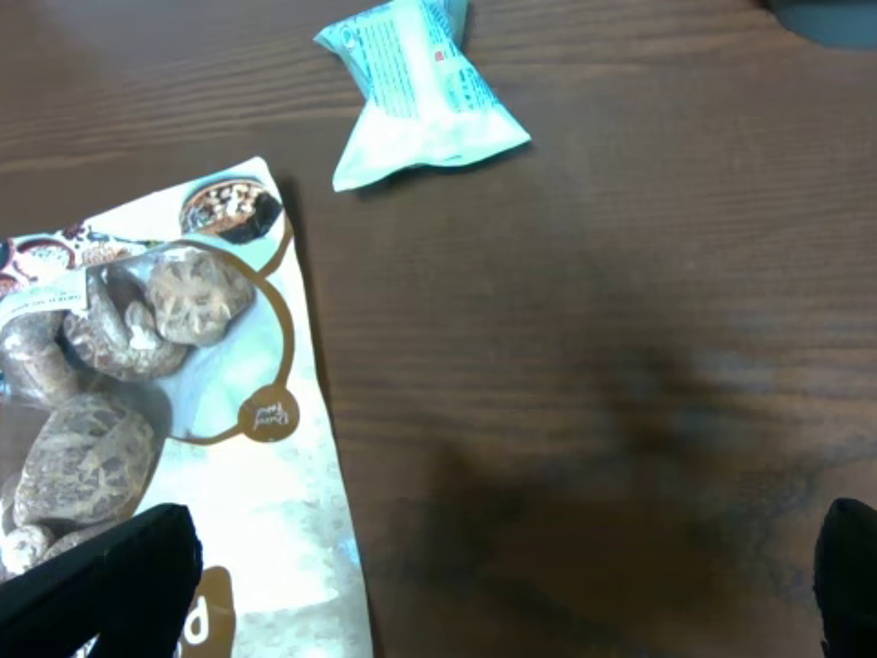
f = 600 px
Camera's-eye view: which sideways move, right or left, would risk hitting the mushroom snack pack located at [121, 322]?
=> Left
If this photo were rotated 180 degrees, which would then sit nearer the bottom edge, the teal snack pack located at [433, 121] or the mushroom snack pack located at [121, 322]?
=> The teal snack pack
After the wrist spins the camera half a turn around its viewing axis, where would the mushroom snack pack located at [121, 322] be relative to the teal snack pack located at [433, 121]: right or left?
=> Right
